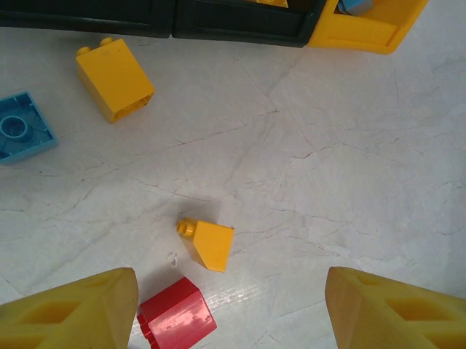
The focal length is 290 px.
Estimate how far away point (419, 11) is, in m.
0.272
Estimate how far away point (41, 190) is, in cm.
18.2
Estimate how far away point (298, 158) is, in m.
0.274
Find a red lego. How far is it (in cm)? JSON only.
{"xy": [176, 317], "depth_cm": 18.4}
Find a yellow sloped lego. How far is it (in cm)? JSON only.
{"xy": [207, 243], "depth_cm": 19.6}
